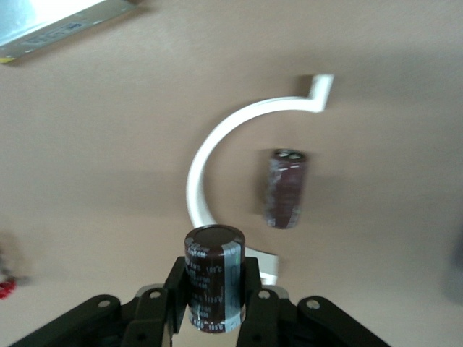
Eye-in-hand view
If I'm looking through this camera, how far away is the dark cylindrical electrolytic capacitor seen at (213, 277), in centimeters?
13
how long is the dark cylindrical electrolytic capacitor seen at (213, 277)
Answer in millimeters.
51
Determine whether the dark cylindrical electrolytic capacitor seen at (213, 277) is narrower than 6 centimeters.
yes
